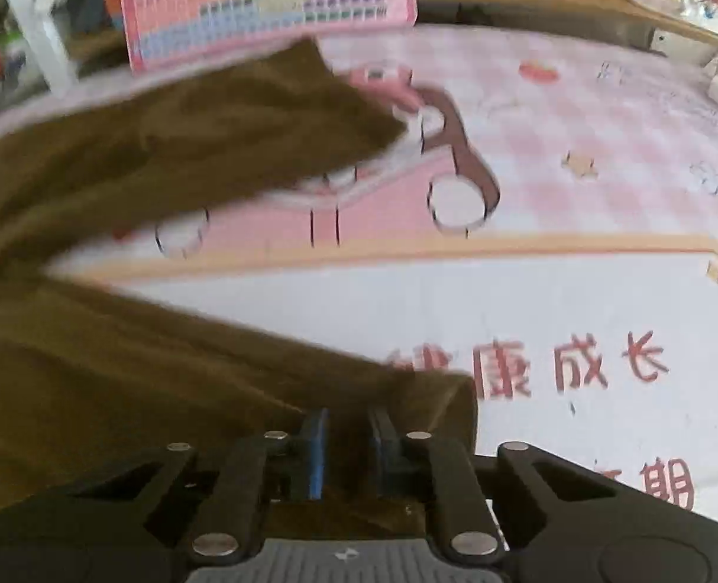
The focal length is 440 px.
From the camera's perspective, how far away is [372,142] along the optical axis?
273mm

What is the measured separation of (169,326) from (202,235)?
0.286ft

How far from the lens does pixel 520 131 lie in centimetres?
28.3

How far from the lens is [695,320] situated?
0.186 metres

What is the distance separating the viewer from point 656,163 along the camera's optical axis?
262 mm

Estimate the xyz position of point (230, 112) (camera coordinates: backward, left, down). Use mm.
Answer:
(-301, 94, -135)

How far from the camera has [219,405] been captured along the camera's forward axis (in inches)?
5.90

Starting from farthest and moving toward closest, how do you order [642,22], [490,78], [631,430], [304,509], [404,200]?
[642,22] → [490,78] → [404,200] → [631,430] → [304,509]

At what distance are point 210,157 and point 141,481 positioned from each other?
0.240 meters

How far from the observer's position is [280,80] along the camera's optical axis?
0.320 metres

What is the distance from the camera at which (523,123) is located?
290 millimetres

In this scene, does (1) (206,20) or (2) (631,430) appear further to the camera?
(1) (206,20)

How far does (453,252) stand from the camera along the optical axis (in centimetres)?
22.2

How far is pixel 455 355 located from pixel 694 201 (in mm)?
218

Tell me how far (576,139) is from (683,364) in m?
0.179

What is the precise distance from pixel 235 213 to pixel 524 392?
0.186 metres

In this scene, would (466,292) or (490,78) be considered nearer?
(466,292)

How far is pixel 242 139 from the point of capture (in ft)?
0.908

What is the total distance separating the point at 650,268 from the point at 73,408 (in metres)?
0.291

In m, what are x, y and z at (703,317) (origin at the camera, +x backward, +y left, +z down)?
(-0.186, -0.188, 0.011)

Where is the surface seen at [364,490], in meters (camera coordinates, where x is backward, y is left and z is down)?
(-0.135, -0.002, 0.065)

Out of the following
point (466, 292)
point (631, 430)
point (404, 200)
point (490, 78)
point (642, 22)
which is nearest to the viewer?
point (631, 430)

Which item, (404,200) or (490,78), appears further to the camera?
(490,78)
